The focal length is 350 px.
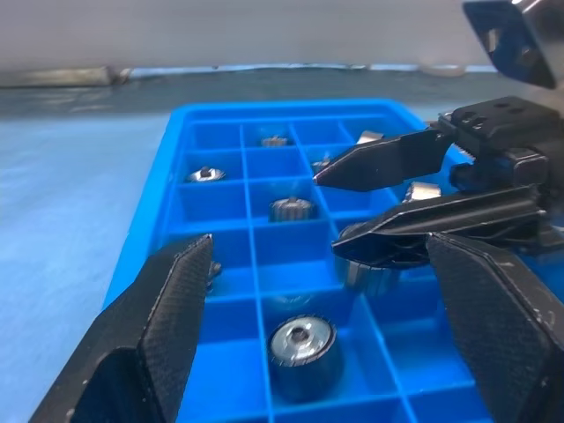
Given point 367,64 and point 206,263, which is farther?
point 367,64

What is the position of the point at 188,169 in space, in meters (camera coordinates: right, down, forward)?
(-0.082, -0.037, 0.299)

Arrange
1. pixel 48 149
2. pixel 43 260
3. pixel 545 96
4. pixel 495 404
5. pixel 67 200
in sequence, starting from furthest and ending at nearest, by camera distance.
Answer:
1. pixel 48 149
2. pixel 67 200
3. pixel 43 260
4. pixel 545 96
5. pixel 495 404

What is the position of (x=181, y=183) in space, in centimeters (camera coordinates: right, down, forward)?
(-7.9, -2.3, 27.2)

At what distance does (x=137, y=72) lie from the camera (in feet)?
2.004

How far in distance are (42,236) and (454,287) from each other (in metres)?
0.301

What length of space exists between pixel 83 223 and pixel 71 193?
5.7 cm

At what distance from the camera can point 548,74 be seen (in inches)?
5.10

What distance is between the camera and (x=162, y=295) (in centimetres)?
6.8

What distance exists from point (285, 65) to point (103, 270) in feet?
1.787

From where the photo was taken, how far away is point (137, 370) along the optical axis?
60 millimetres

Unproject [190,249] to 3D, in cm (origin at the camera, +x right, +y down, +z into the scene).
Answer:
(-2.3, 0.9, 8.7)

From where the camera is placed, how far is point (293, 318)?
0.177 meters

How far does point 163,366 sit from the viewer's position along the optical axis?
0.218 feet

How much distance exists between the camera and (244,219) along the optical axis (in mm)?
274

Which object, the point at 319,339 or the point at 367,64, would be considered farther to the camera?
the point at 367,64

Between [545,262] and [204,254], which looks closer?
[204,254]

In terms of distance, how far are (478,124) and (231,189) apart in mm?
170

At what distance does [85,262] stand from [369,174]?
0.686ft

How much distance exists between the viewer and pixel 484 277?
77 millimetres

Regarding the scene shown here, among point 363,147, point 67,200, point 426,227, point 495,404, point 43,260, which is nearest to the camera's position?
point 495,404

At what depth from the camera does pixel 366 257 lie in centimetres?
14.7

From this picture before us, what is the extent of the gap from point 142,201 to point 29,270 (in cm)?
10.9
